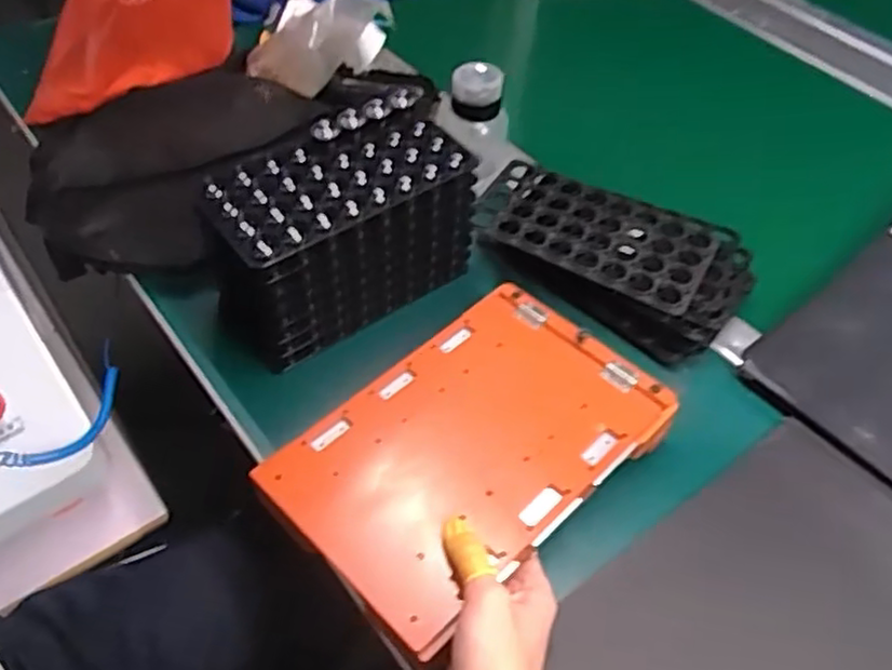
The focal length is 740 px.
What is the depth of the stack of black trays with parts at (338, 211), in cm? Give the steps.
Edge pixels: (220, 294), (473, 158)
True size ≈ 22.9 cm
Apparent size = √((473 − 220)² + (294 − 158)²) = 287 px
Distance = focal length × true size ÷ apparent size = 740 × 22.9 ÷ 287 = 59.0 cm
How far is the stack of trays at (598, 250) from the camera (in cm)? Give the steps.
Edge pixels: (502, 171), (729, 320)
True size ≈ 23.6 cm
Apparent size = √((729 − 502)² + (320 − 171)²) = 272 px
Distance = focal length × true size ÷ apparent size = 740 × 23.6 ÷ 272 = 64.2 cm
